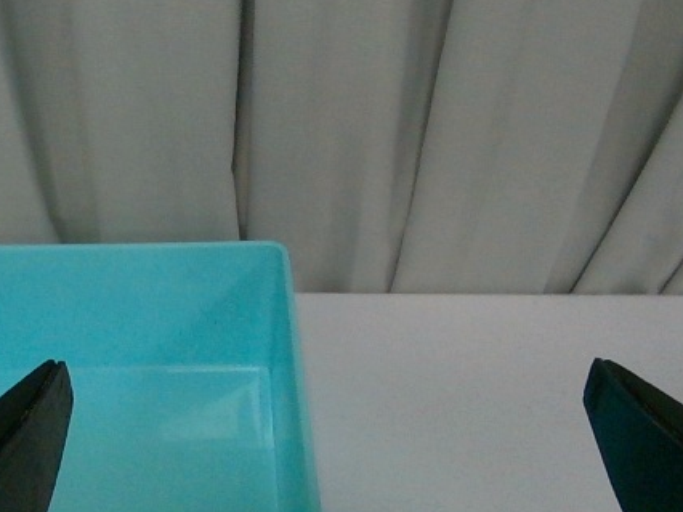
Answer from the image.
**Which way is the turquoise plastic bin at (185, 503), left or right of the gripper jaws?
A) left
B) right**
A

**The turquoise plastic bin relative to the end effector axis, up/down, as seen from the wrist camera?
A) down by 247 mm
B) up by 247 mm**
A

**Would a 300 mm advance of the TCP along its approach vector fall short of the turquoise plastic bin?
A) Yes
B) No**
B

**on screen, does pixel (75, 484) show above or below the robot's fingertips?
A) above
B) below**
B

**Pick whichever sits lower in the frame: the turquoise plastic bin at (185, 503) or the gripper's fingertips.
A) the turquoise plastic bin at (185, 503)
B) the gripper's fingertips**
A

